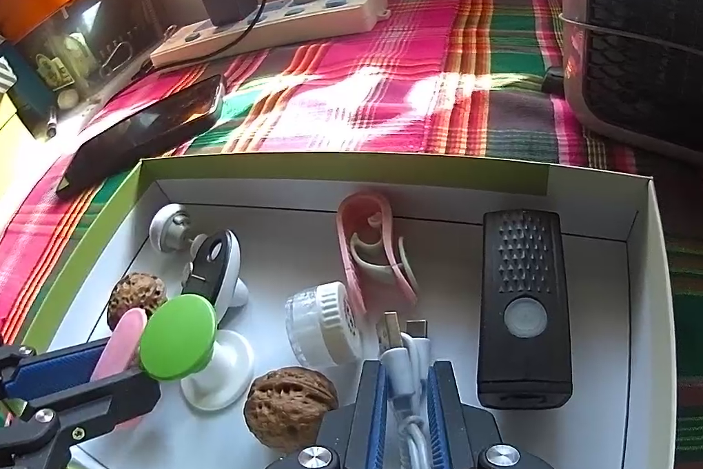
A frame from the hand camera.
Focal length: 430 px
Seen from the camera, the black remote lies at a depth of 12.3 centimeters.
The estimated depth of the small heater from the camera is 11.8 centimeters.
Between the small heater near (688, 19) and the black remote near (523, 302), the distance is 13.4 centimeters.
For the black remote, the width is 2.6 centimeters.
